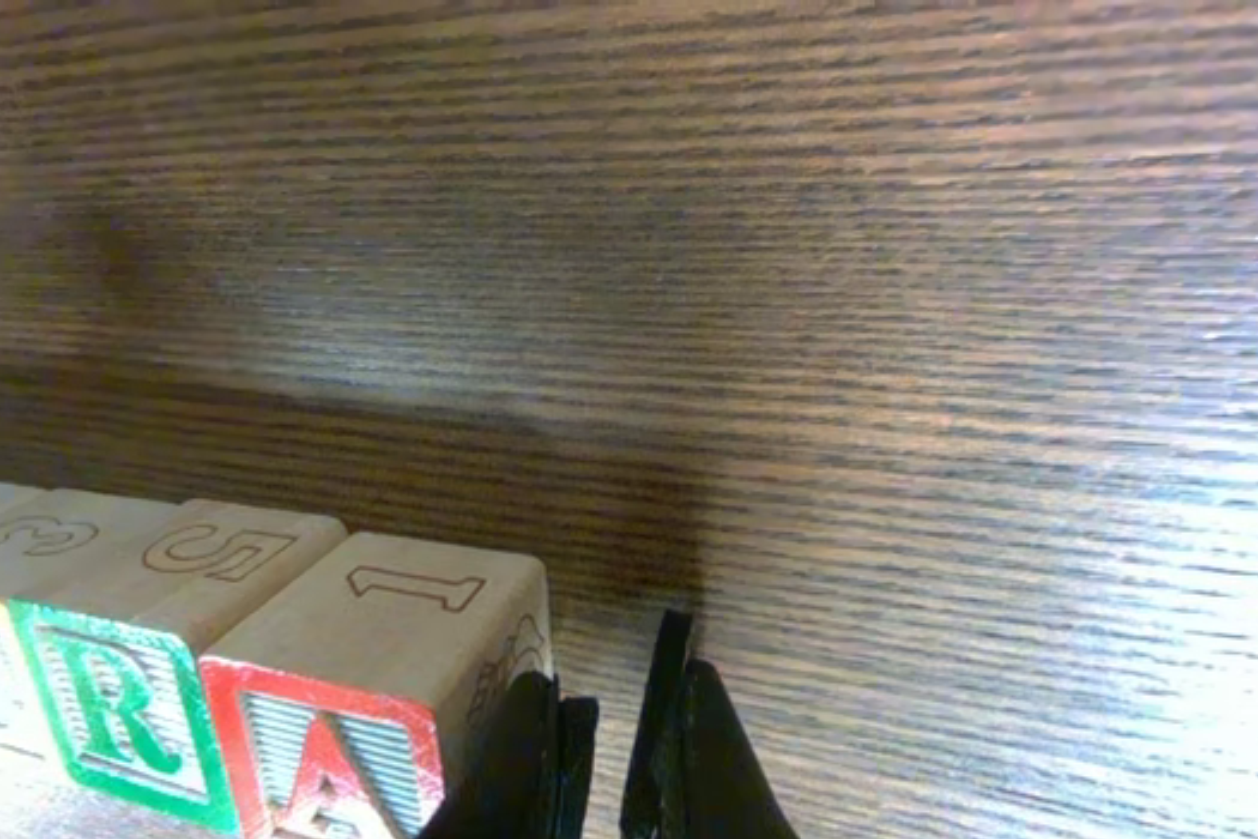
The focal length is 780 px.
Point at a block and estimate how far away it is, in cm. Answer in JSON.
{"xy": [360, 674], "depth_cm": 8.1}
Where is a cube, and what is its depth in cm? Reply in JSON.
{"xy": [116, 631], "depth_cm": 9.0}
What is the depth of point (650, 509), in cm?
9.5
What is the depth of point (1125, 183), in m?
0.068
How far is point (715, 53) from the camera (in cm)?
7.6
